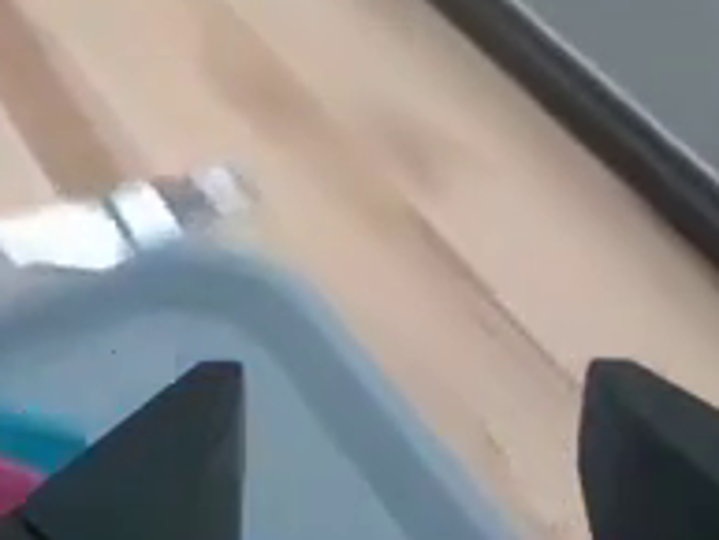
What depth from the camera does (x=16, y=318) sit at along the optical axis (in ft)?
1.45

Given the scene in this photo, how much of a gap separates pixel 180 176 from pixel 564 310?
16.8cm

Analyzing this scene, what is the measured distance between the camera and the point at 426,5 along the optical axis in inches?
24.45

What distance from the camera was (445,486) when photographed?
1.355 feet

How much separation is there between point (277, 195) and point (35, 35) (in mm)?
148

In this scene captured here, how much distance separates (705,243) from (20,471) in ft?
1.05

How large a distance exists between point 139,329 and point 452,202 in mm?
151

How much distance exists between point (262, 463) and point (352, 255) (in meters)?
0.11

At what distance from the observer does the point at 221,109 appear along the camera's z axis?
54.6 cm

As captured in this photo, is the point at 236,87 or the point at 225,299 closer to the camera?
the point at 225,299

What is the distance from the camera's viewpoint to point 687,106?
6.660 feet

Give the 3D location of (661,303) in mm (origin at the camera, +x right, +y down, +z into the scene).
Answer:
(124, 13, 508)

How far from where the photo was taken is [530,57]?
1.921 feet

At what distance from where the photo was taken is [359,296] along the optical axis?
1.595 feet

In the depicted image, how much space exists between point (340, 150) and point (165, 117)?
0.08 metres

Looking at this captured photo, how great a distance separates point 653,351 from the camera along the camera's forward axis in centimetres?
49.1

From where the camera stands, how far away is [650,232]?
53.4cm

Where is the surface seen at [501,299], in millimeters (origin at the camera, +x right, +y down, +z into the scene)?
(57, 11, 496)

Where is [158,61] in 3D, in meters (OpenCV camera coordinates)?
(-0.094, -0.098, 0.561)
